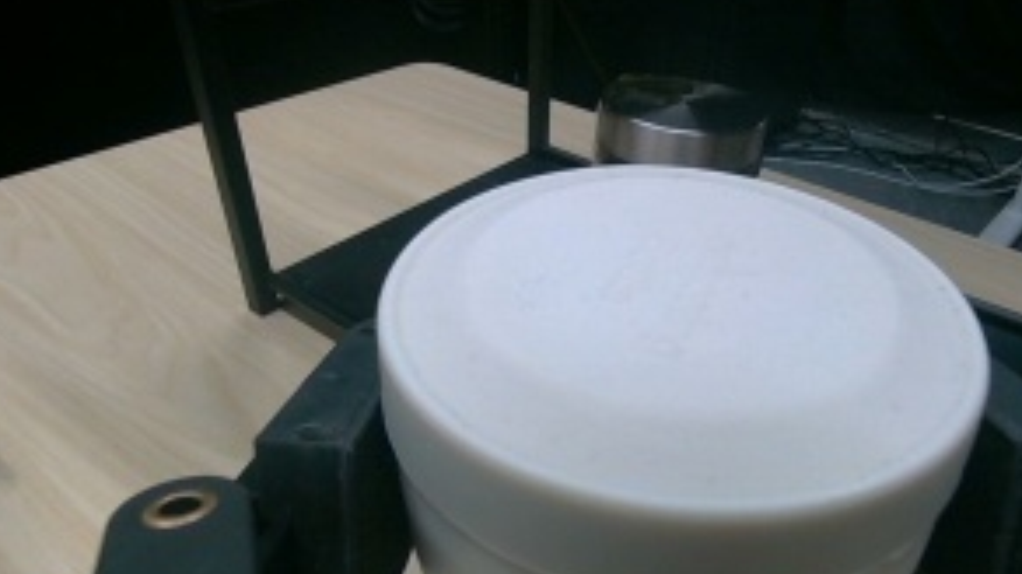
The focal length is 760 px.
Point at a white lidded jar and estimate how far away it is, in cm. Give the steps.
Location: (680, 400)
Opposite edges: (393, 448), (971, 448)
Size in the image = 971 - 393 = 578 px
Actual size: about 5.0 cm
Depth = focal length * actual size / size in the image = 760 * 5.0 / 578 = 6.6 cm
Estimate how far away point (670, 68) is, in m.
1.686
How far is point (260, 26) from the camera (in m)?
1.197
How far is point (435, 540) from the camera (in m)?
0.071
